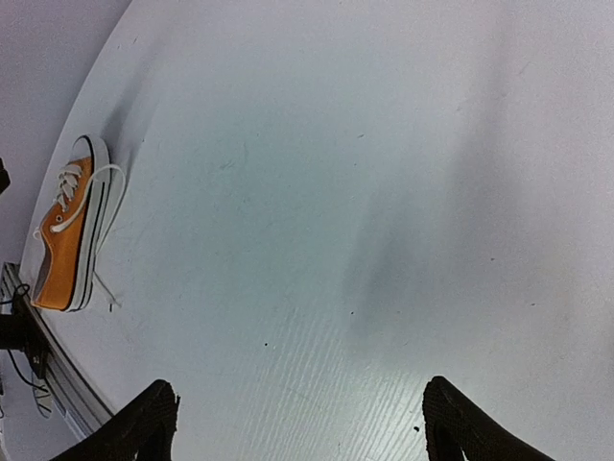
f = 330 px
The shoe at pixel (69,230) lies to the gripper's left.
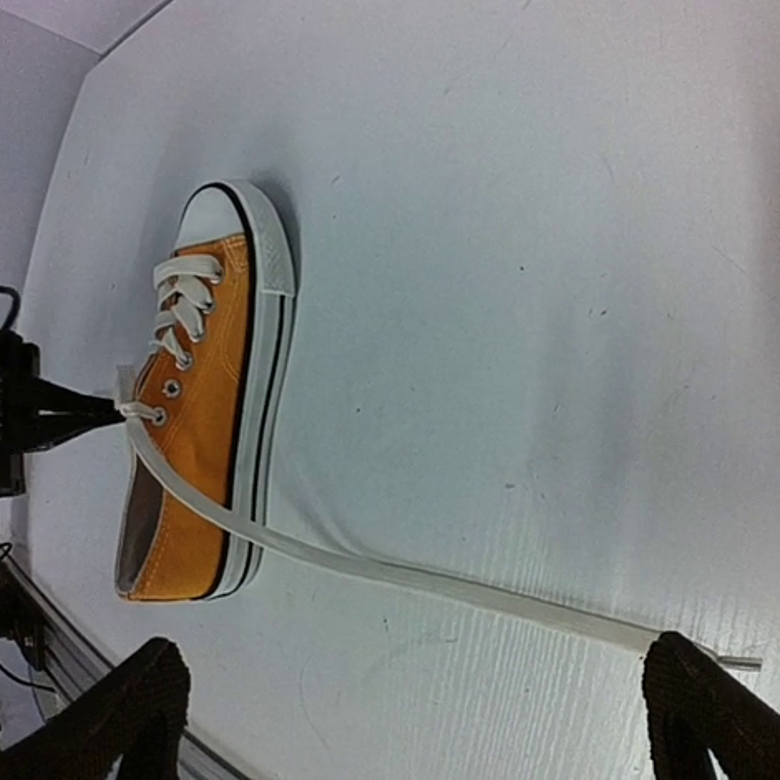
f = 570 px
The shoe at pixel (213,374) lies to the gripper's left.
